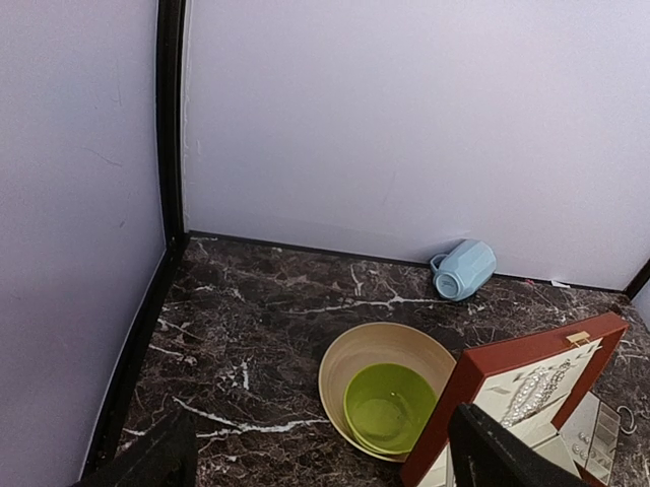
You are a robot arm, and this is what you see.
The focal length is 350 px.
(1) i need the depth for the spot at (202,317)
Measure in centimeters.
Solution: 45.3 centimeters, roughly.
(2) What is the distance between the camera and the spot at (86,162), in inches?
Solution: 11.6 inches, roughly.
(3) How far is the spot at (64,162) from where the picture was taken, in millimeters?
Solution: Depth: 255 millimeters.
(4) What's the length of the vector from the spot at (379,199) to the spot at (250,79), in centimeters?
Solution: Just about 27.9 centimeters.
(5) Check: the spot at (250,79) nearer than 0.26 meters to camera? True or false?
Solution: False.
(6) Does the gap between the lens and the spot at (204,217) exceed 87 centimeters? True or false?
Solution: False.
